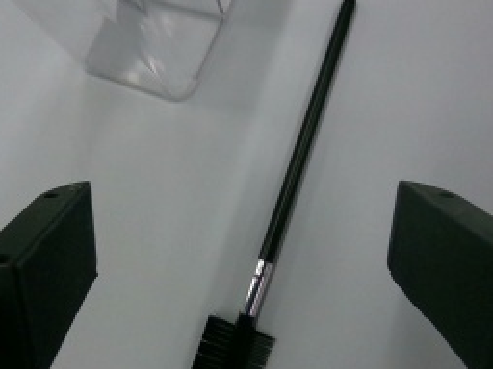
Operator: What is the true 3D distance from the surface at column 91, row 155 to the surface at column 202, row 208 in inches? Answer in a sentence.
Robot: I'd say 2 inches.
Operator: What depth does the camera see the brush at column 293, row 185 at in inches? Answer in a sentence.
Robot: The depth is 6 inches.
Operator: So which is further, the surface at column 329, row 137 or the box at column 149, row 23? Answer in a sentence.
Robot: The surface at column 329, row 137 is deeper.
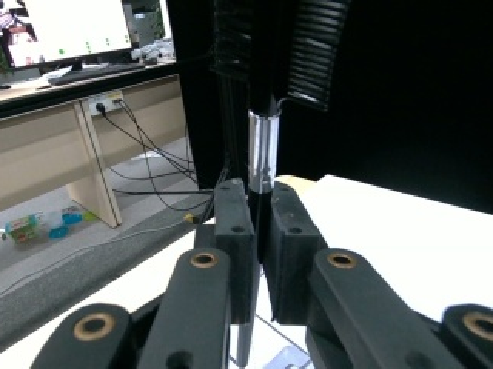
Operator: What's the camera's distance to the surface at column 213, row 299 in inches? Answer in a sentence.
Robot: That's 2 inches.
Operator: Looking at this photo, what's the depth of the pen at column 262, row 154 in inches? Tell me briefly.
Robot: Close to 4 inches.
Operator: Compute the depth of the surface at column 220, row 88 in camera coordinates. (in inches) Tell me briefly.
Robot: About 53 inches from the camera.
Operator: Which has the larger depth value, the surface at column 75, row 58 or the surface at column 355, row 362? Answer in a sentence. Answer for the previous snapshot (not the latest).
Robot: The more distant is the surface at column 75, row 58.
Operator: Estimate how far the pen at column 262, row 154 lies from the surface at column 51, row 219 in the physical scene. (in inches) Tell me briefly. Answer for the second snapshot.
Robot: About 79 inches.
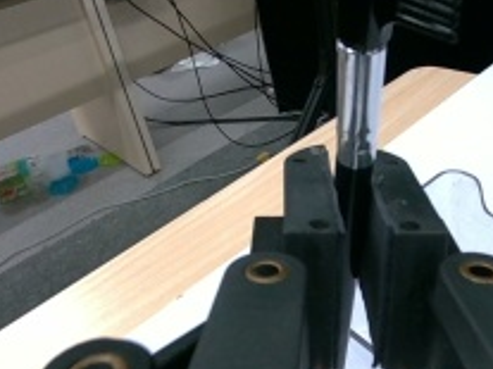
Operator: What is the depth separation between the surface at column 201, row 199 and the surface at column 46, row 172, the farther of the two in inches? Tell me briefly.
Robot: Roughly 12 inches.
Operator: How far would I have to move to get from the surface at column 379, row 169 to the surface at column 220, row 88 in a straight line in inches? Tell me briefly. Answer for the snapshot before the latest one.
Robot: roughly 27 inches
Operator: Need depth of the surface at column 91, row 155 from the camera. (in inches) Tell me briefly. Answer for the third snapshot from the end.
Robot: About 7 inches.
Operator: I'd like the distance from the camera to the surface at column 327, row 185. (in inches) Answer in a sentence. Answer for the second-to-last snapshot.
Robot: I'd estimate 22 inches.
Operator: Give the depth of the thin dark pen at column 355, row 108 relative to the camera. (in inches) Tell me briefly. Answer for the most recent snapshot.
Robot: Approximately 3 inches.
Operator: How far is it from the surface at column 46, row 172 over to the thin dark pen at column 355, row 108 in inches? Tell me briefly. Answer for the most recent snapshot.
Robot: Approximately 76 inches.
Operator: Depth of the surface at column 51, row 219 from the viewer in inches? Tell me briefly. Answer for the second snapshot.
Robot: 70 inches from the camera.
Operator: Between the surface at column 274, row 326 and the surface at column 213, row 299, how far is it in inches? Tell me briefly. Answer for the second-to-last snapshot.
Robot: Best guess: 12 inches.
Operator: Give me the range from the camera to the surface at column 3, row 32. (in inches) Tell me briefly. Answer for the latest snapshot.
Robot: Close to 52 inches.
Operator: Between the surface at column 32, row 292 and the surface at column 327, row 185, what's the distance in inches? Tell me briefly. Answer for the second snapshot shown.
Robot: 52 inches
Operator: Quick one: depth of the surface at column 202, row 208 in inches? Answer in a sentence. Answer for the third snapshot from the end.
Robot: It's roughly 7 inches from the lens.
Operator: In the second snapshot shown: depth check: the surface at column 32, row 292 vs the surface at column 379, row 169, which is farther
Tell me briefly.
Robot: Farther: the surface at column 32, row 292
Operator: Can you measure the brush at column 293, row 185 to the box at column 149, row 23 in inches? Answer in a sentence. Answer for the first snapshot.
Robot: My estimate is 3 inches.
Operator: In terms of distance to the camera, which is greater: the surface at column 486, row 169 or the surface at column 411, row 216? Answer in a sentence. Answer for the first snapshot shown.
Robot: The surface at column 486, row 169 is more distant.
